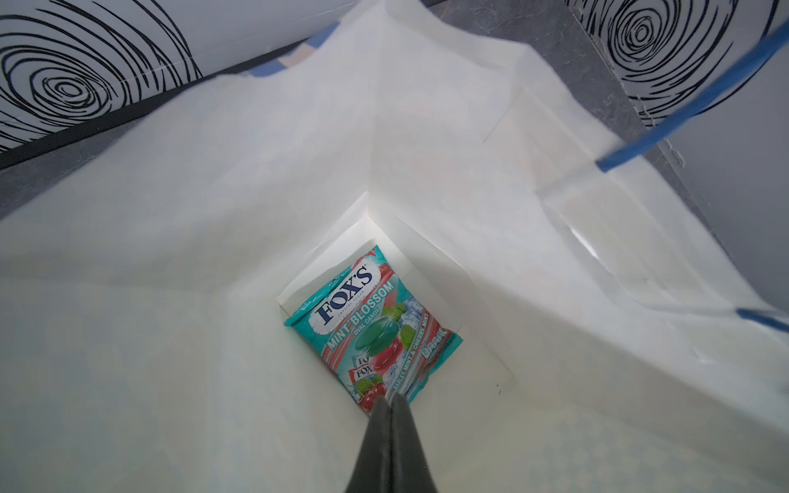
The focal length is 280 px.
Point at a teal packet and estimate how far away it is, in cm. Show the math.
Pixel: (379, 339)
Opposite edges: (328, 282), (424, 386)
Apparent size = √((424 − 328)² + (386 − 282)²) = 142 px
True size ≈ 15.4 cm
Depth = focal length × true size / apparent size = 280 × 15.4 / 142 = 30.4 cm
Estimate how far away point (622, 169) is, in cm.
9.8
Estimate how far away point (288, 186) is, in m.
0.15
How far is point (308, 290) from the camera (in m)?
0.33
